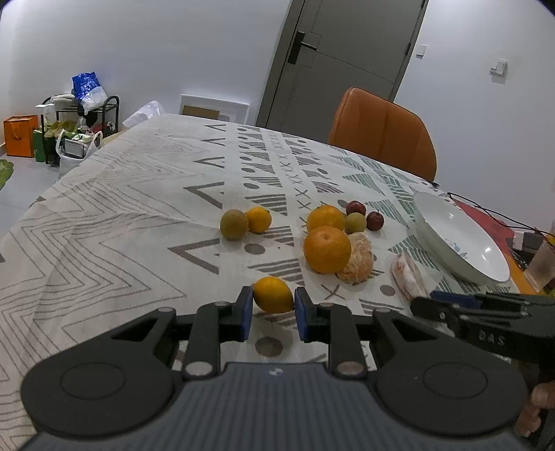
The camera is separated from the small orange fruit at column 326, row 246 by 209 millimetres.
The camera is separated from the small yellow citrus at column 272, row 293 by 149 millimetres.
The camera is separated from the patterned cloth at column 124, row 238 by 188 millimetres.
